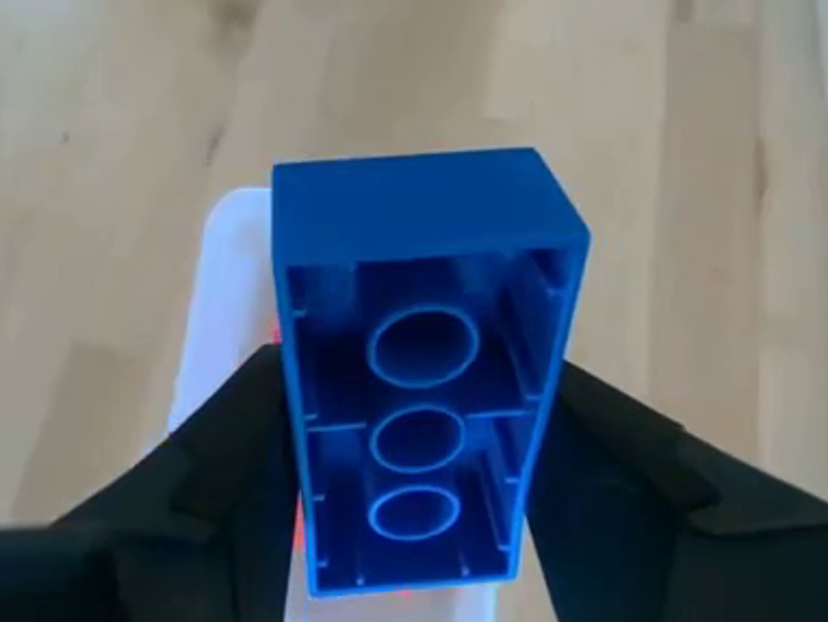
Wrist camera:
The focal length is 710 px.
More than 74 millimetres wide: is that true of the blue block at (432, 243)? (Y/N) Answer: N
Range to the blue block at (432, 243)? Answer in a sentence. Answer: The blue block at (432, 243) sits about 73 millimetres away.
